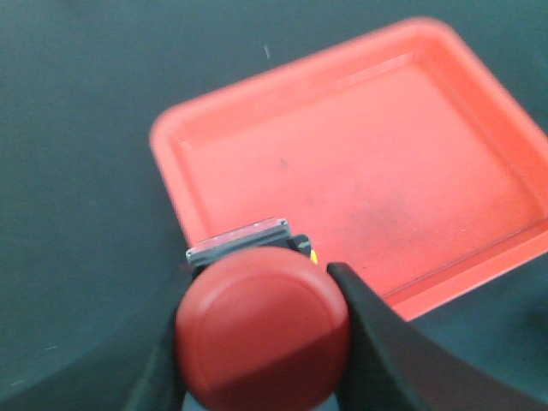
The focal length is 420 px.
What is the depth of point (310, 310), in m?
0.09
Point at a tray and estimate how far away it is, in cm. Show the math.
Pixel: (383, 141)
Opposite edges: (315, 54), (414, 317)
Size in pixels = sqrt((414 - 315)^2 + (317 - 54)^2) = 281 px
Physical size: about 26.8 cm
Distance from the camera = focal length * physical size / size in pixels = 420 * 26.8 / 281 = 40.1 cm
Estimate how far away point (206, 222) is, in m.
0.39
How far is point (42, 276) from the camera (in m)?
0.38
